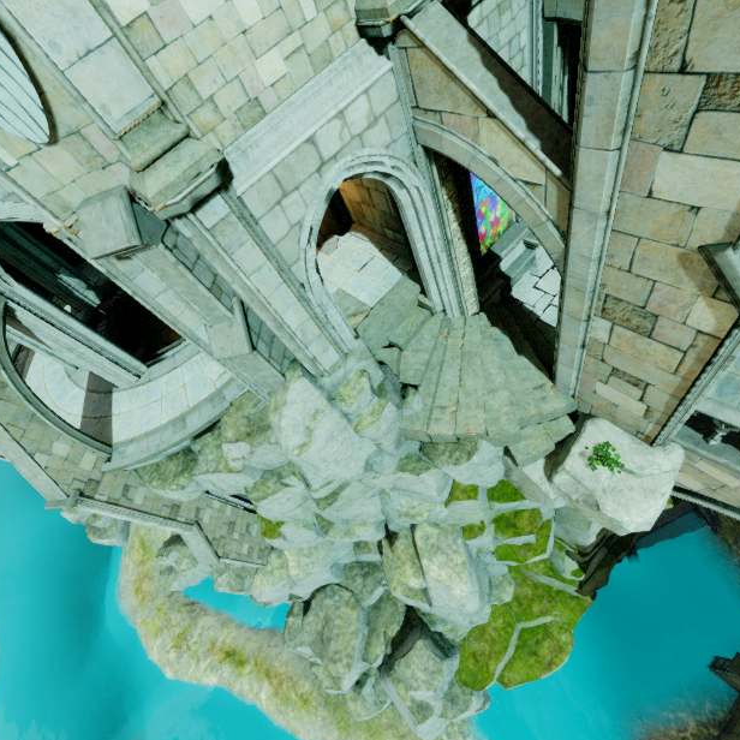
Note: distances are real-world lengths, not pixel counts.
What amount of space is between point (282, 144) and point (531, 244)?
874 centimetres

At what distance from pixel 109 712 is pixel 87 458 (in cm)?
2675

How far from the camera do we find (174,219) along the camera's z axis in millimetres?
5081

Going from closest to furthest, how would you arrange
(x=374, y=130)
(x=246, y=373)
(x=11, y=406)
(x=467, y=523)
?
1. (x=374, y=130)
2. (x=246, y=373)
3. (x=11, y=406)
4. (x=467, y=523)

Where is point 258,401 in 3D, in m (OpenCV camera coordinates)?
(-3.15, 0.89, 10.92)

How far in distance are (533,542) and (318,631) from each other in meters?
10.2

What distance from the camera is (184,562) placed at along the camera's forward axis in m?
23.8

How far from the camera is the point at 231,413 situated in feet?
36.6

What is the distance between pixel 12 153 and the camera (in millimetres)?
4681

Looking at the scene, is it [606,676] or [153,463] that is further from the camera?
[606,676]

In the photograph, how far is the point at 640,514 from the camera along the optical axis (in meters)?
8.31

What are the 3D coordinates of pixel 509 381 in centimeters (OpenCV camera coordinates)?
(370, 29, 1017)

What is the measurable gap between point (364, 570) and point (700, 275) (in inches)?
677

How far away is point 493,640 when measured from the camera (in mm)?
15879

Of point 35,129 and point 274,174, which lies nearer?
point 35,129

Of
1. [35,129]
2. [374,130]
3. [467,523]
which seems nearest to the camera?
[35,129]

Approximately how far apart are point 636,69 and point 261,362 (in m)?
6.76

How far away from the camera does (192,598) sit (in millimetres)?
24663

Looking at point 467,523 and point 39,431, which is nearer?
point 39,431

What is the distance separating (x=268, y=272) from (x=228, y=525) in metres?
13.7

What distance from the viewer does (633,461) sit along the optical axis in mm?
8807

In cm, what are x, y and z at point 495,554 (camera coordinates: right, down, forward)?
(476, 699, 1470)

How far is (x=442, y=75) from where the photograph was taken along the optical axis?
5.63 metres
